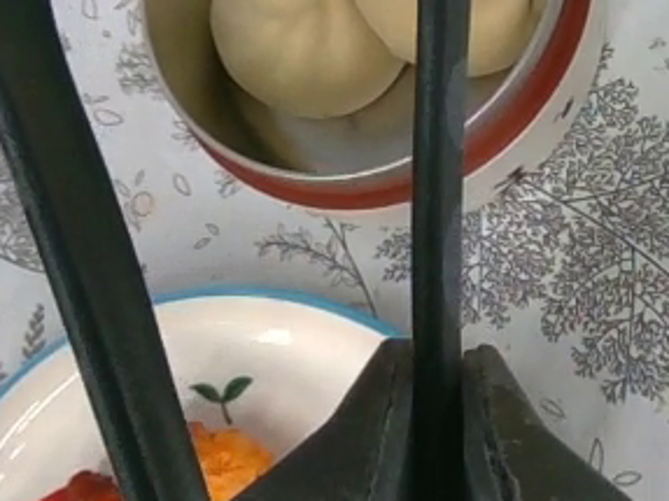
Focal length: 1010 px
Point 80,397 — depth? [millimetres]
Answer:
298
Determine whether point 171,113 is located at a distance greater than 600 mm from the camera.
Answer:
No.
ok so point 106,252 and point 162,264, which one is further away from the camera in this shot
Answer:
point 162,264
Guess how far point 488,171 is from the lens. [millimetres]
Answer:
240
In this picture, how far from the camera is point 66,434? [millimetres]
Answer:
300
How far is it from point 80,397 over to point 488,171? [millimetres]
Answer:
137
In this image, is point 495,481 over 60 mm away from the camera?
Answer:
Yes.
